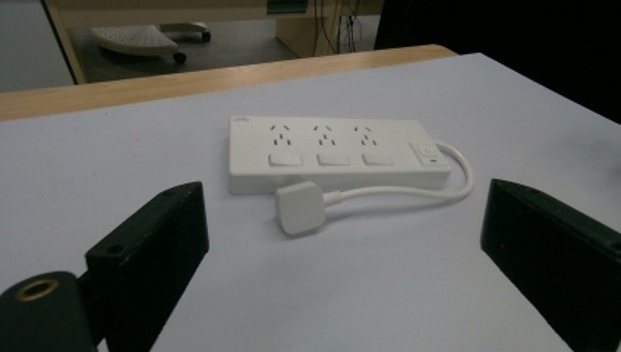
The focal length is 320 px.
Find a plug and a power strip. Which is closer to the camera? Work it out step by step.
Plug: pixel (300, 206), depth ≈ 24.6 cm
Power strip: pixel (339, 153), depth ≈ 30.3 cm
Compare the depths: 24.6 < 30.3
Answer: plug
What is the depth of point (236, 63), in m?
1.86
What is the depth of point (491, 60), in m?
0.64
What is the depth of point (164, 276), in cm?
7.5
